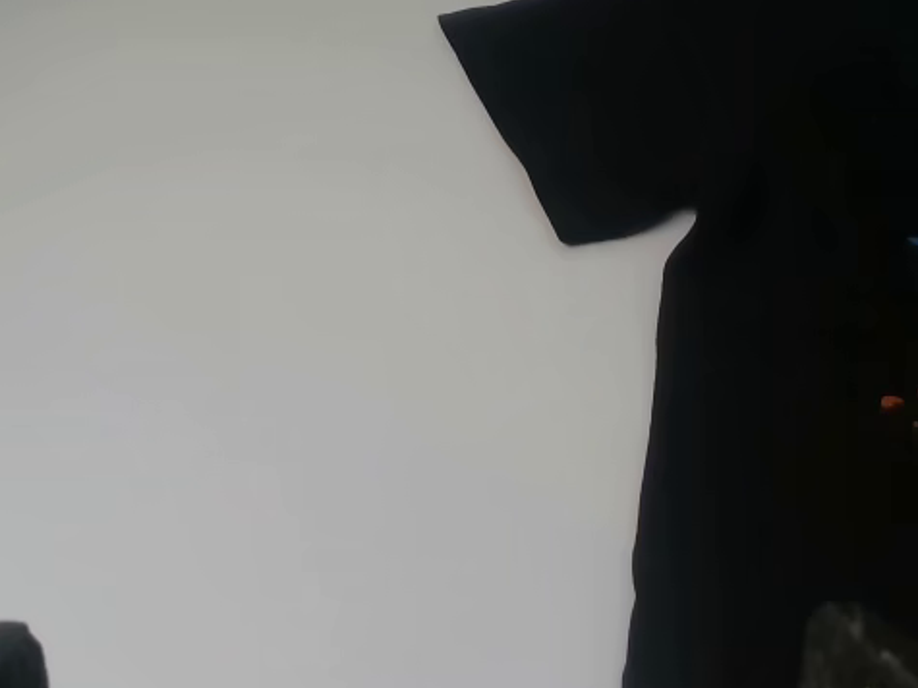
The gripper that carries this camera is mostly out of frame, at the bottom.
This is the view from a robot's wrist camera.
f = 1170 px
From the fingertips, the distance to the shirt @ (779,331) comes to 38.3 centimeters.
